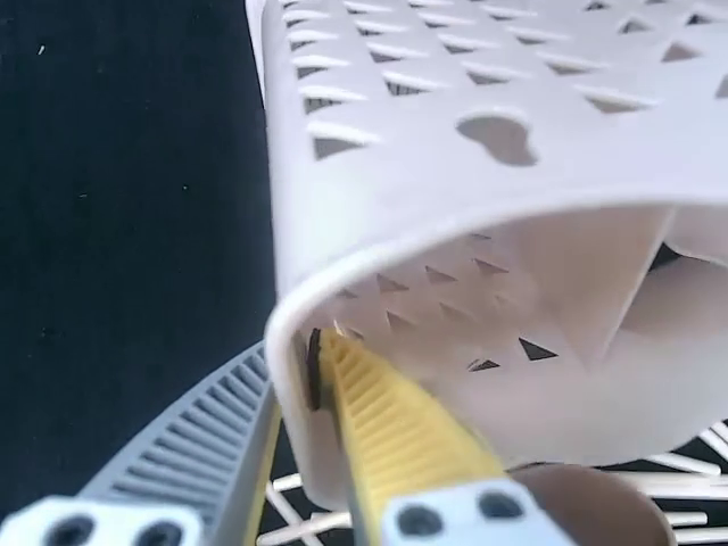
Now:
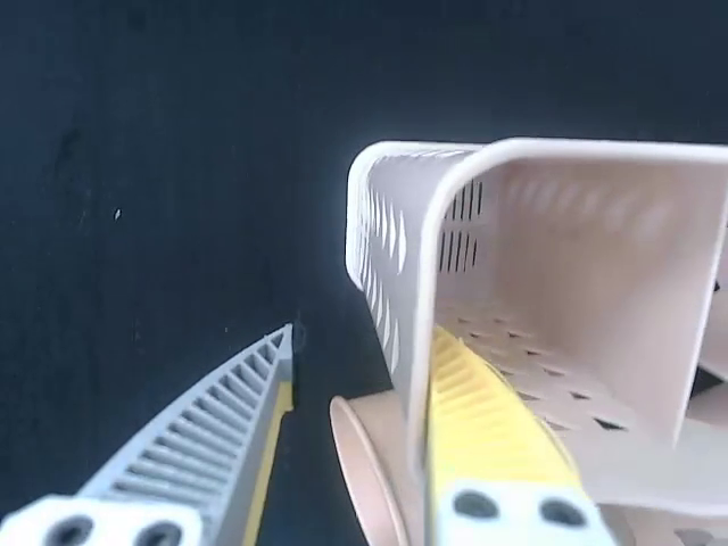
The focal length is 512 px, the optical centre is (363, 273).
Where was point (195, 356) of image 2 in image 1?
[167, 219]
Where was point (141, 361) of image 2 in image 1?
[107, 224]
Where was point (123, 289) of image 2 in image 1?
[78, 142]
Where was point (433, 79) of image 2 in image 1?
out of view
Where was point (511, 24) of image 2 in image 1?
out of view
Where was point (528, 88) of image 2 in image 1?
out of view
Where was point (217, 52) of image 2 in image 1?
out of view
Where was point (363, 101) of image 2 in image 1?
out of view
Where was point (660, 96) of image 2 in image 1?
out of view
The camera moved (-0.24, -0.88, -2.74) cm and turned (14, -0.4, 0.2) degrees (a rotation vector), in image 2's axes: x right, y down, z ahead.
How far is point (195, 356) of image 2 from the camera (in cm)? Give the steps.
Same point in image 1: (167, 219)
Lens distortion: small
With the camera's turn undone = (167, 219) rotated by (-14, 0.4, -0.2) degrees = (170, 345)
Disparity in x = 170 - 195 = -25 px
Pixels from centre = 170 - 363 = -193 px
Depth = (focal length * move right - pixels from centre * move ahead) / disparity = (512 * (-0.24) - (-193) * (-2.74)) / (-25) = (-122.88 - 528.82) / (-25) = -651.7 / (-25) = 26.1 cm
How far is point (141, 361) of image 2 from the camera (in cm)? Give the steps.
Same point in image 1: (107, 224)
Lens distortion: small
With the camera's turn undone = (107, 224) rotated by (-14, 0.4, -0.2) degrees = (110, 351)
Disparity in x = 110 - 141 = -31 px
Pixels from centre = 110 - 363 = -253 px
Depth = (focal length * move right - pixels from centre * move ahead) / disparity = (512 * (-0.24) - (-253) * (-2.74)) / (-31) = (-122.88 - 693.22) / (-31) = -816.1 / (-31) = 26.3 cm
